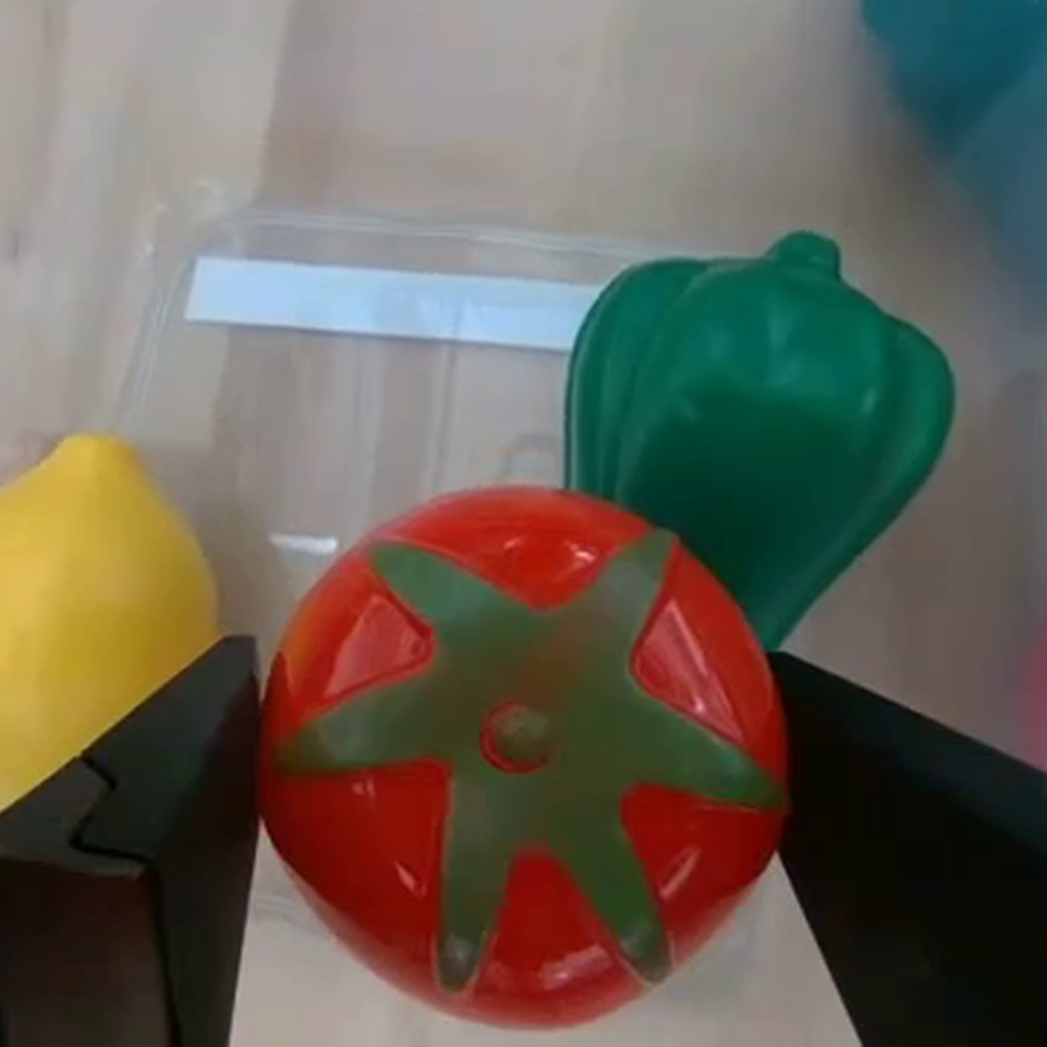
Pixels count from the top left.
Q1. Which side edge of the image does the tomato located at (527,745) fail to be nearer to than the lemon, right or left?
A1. left

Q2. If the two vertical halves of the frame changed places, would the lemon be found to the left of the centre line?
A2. no

